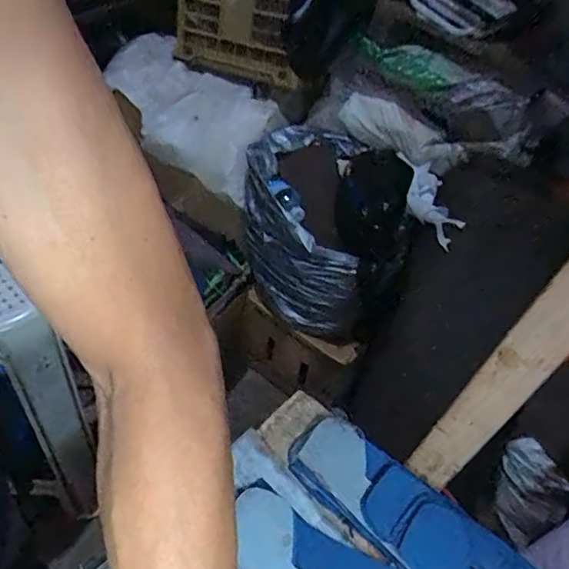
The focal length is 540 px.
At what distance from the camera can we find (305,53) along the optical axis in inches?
57.32

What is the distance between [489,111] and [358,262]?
1.545 ft

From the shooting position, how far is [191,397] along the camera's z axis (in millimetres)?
264

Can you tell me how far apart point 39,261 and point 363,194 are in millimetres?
1125

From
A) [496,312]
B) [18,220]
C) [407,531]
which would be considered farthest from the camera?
[496,312]

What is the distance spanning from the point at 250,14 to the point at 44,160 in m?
1.502

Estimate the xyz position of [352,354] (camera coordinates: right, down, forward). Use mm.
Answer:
(172, 178, 1359)

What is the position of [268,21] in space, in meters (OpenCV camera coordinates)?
(-0.044, -0.732, 1.500)

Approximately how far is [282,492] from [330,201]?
101.1 cm

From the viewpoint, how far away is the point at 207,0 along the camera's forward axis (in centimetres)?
159.2

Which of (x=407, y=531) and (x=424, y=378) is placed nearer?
(x=407, y=531)

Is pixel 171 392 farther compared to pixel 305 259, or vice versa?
pixel 305 259

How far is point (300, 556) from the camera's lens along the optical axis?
16.73 inches

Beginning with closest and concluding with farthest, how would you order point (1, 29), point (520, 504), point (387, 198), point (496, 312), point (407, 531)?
point (1, 29) < point (407, 531) < point (496, 312) < point (387, 198) < point (520, 504)

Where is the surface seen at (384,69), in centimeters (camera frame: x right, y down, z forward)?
(24.5, -52.5, 131.3)

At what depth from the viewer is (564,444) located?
1240 mm

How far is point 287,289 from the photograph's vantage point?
4.504ft

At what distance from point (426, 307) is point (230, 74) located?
913mm

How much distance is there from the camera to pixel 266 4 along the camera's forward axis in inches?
58.88

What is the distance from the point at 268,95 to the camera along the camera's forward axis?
156.7 centimetres

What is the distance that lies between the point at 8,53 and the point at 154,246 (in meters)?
0.097

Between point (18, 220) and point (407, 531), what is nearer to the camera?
point (18, 220)

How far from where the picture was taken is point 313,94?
1467 mm
